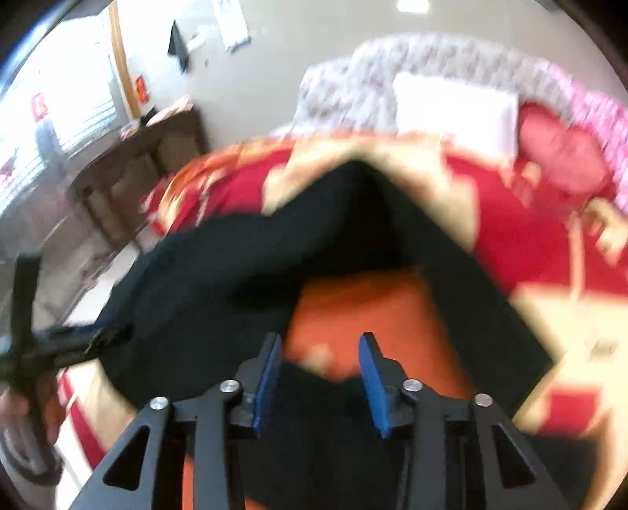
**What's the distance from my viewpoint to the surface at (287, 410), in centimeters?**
The camera is 15.2 cm from the surface at (287, 410).

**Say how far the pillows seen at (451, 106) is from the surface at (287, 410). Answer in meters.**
approx 0.783 m

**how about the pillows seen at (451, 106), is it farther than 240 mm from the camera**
yes

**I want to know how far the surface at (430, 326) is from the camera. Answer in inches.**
Depth: 7.3 in.

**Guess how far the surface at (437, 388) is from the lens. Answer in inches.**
The camera is 5.9 in from the surface at (437, 388).

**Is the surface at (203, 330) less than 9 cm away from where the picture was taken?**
no

